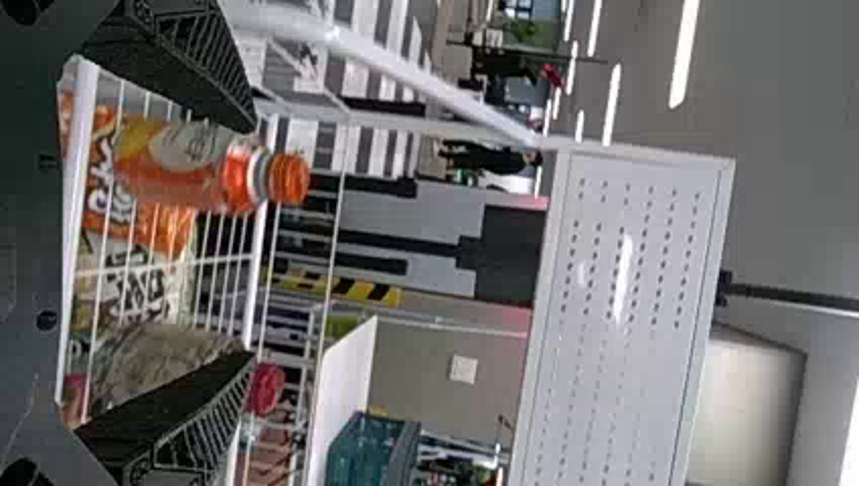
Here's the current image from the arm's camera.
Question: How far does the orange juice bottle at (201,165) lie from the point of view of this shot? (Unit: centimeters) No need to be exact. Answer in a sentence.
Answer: The camera is 30 centimeters from the orange juice bottle at (201,165).

